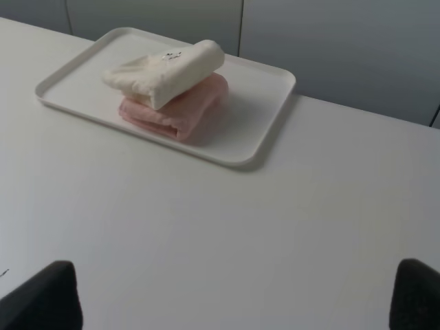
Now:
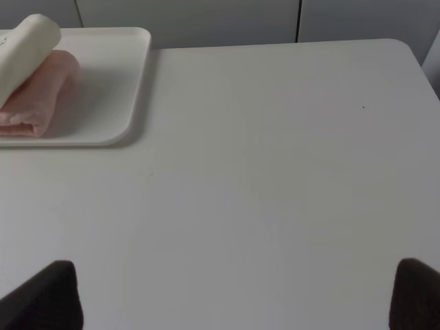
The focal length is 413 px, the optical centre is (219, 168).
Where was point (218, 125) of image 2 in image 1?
[333, 181]
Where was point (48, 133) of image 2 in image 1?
[187, 140]
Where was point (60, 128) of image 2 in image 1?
[197, 139]
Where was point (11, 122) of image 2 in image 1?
[162, 122]
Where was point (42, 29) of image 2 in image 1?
[211, 54]
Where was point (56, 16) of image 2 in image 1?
[220, 41]
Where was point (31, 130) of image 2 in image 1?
[174, 134]
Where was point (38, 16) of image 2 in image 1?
[212, 42]
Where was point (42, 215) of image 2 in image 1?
[162, 207]
